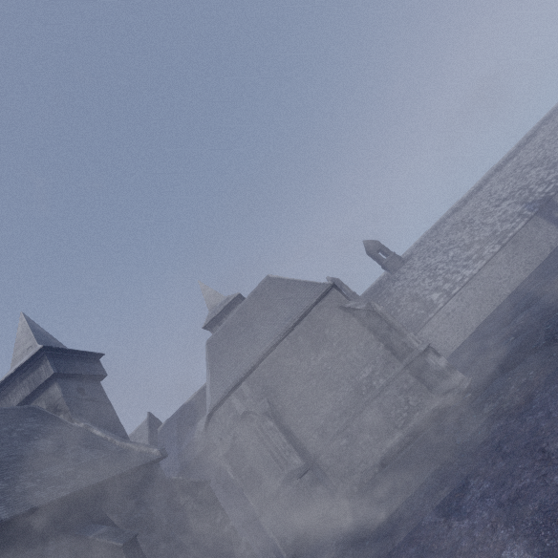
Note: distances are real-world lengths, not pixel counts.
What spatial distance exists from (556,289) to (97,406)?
81.1ft

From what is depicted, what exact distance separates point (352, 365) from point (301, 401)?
327 cm

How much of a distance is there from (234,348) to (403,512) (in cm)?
1231

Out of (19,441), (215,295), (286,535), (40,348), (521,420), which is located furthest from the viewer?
(215,295)

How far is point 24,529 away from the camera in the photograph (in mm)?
8051

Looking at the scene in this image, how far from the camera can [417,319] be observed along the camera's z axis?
1024 inches

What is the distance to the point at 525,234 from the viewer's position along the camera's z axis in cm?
2570

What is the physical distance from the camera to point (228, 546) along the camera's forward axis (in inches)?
484

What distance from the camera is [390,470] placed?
13544 millimetres

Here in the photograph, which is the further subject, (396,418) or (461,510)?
(396,418)

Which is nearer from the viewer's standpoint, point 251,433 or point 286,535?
point 286,535

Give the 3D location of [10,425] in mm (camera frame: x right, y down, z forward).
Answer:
(-11231, 6154, 12736)

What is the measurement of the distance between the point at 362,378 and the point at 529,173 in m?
29.4

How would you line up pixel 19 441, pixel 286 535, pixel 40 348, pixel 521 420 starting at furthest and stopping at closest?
pixel 40 348, pixel 286 535, pixel 19 441, pixel 521 420

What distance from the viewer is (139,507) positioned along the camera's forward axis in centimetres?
1134

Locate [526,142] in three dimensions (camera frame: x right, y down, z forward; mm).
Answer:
(27449, -15056, 34061)

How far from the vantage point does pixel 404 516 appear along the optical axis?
9211 mm

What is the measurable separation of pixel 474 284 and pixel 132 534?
27063mm

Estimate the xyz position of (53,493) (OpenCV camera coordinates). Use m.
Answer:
(-6.65, 6.31, 8.99)

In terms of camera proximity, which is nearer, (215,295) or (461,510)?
(461,510)

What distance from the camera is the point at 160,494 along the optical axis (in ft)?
41.5

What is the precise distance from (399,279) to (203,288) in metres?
19.8

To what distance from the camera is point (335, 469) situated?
14741 millimetres
